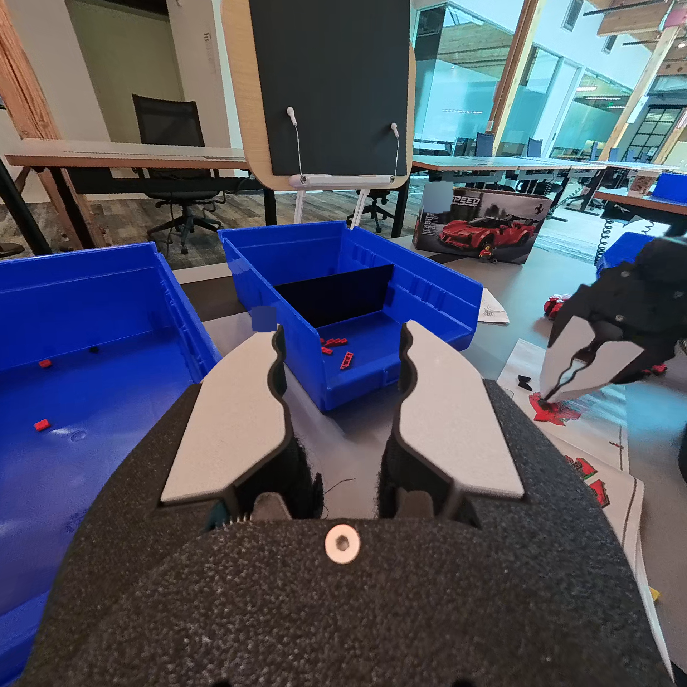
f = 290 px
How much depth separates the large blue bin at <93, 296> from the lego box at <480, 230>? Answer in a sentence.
The depth of the lego box at <480, 230> exceeds that of the large blue bin at <93, 296> by 37.3cm.
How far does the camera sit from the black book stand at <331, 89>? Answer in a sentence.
The black book stand at <331, 89> appears at a camera distance of 44.5cm.
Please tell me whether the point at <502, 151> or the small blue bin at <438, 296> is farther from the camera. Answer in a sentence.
Comparing the point at <502, 151> with the small blue bin at <438, 296>, the object at greater depth is the point at <502, 151>.
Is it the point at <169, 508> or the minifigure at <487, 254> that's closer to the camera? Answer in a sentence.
Of the point at <169, 508> and the minifigure at <487, 254>, the lower depth value goes to the point at <169, 508>.
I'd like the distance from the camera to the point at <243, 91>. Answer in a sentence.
In camera coordinates, the point at <243, 91> has a depth of 38.5cm.
